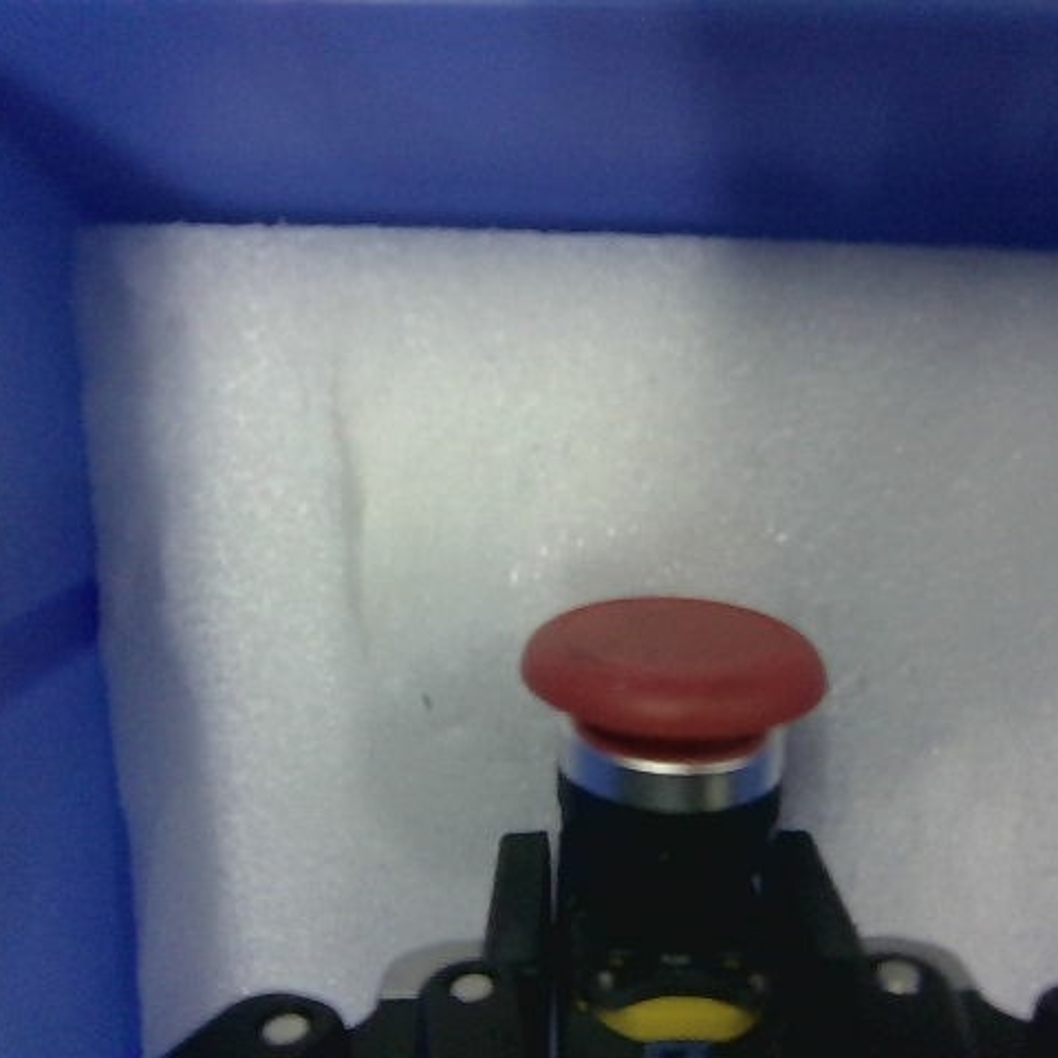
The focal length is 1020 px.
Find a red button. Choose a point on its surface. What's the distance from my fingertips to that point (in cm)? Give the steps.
Where the fingertips would meet: pixel (656, 899), depth ≈ 16.0 cm
Red button: pixel (686, 677), depth ≈ 11.4 cm
Ahead = object depth − fingertip depth = 11.4 − 16.0 = -4.6 cm
Right of the fingertips ≈ 0.0 cm
Down from the fingertips ≈ -4.1 cm
Distance = √(ahead² + right² + down²) = √((-4.6)² + 0.0² + (-4.1)²) = 6.2 cm
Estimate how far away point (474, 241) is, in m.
0.140
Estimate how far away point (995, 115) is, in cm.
11.6
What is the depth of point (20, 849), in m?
0.135
